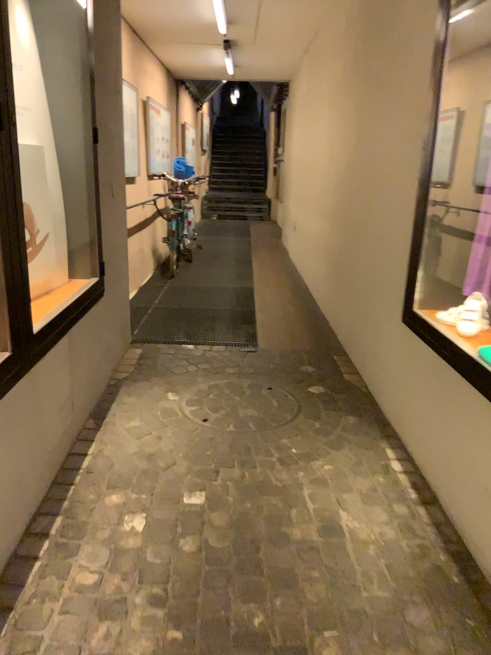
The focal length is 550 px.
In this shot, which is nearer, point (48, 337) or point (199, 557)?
point (199, 557)

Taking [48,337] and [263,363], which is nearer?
[48,337]

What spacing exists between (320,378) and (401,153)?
4.59 feet

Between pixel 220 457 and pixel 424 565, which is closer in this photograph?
pixel 424 565

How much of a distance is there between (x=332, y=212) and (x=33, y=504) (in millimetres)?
3400

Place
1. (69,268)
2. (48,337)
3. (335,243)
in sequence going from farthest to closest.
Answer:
1. (335,243)
2. (69,268)
3. (48,337)

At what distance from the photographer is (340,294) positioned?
13.9 ft

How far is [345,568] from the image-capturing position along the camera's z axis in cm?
180

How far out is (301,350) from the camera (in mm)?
3869

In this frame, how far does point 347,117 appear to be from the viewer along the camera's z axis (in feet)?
13.4

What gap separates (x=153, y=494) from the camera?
214 cm

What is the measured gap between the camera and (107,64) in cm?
260

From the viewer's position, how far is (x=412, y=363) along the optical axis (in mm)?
2531

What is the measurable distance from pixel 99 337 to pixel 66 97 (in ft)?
3.95

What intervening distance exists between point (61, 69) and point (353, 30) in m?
2.37

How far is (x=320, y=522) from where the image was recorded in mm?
2020

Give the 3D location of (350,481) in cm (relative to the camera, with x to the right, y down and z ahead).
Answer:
(45, 68, 230)

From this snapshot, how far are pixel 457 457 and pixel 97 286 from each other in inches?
70.3

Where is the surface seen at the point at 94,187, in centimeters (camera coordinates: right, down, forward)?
(-78, -69, 284)

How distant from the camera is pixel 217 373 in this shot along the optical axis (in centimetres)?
340

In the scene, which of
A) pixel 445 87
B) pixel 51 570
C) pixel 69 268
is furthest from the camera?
pixel 69 268

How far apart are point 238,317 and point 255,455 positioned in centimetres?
224

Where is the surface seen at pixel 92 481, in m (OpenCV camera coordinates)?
(-0.62, 0.65, 2.20)
